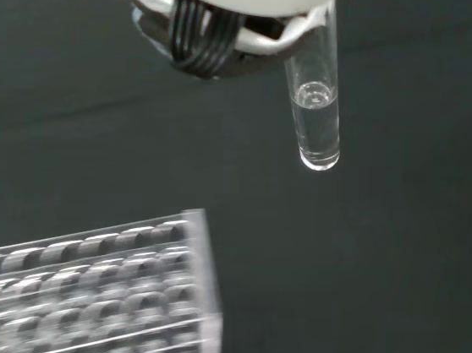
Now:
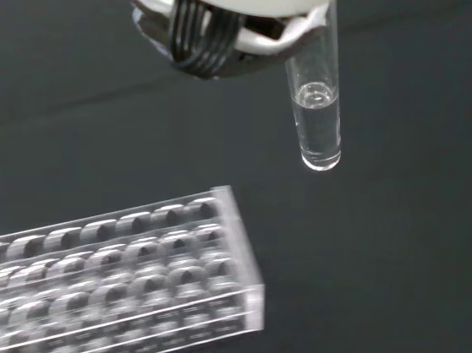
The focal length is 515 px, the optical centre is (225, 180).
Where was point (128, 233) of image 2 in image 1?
[93, 254]
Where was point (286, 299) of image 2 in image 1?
[246, 327]
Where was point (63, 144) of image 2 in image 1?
[33, 162]
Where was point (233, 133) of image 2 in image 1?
[205, 157]
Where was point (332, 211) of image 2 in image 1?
[297, 239]
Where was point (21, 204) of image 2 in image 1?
out of view
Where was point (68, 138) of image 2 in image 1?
[39, 156]
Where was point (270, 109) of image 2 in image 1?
[243, 134]
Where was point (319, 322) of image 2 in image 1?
[277, 351]
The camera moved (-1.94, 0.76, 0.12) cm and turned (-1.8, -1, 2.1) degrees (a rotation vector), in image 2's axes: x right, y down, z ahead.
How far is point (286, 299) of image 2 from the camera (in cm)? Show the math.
Match in image 1: (246, 327)
Lens distortion: small
Without the rotation = (246, 327) rotated by (1.8, 1, -2.1) degrees = (260, 309)
Parallax in x = 260 - 286 = -26 px
Pixels from centre = 260 - 225 = 35 px
Depth = (focal length * move right - pixels from centre * move ahead) / parallax = (515 * (-1.94) - 35 * 0.12) / (-26) = (-999.1 - 4.2) / (-26) = -1003.3 / (-26) = 38.6 cm
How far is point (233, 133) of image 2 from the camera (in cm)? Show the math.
Match in image 1: (205, 157)
Lens distortion: small
Without the rotation = (205, 157) rotated by (1.8, 1, -2.1) degrees = (213, 141)
Parallax in x = 213 - 233 = -20 px
Pixels from centre = 213 - 225 = -12 px
Depth = (focal length * move right - pixels from centre * move ahead) / parallax = (515 * (-1.94) - (-12) * 0.12) / (-20) = (-999.1 - (-1.44)) / (-20) = -997.66 / (-20) = 49.9 cm
